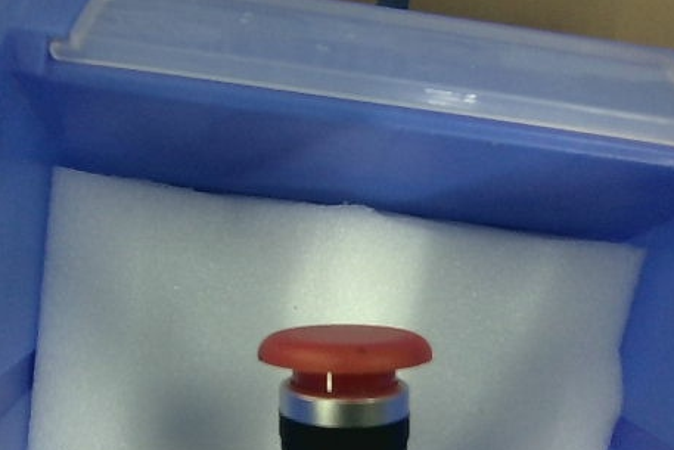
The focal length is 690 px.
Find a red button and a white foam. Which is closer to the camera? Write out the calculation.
Red button: at (337, 360), depth: about 14.7 cm
White foam: at (170, 281), depth: about 19.2 cm
Depths: 14.7 < 19.2
Closer: red button
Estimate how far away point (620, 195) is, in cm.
17.9
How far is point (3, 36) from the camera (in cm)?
14.4
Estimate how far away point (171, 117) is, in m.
0.16
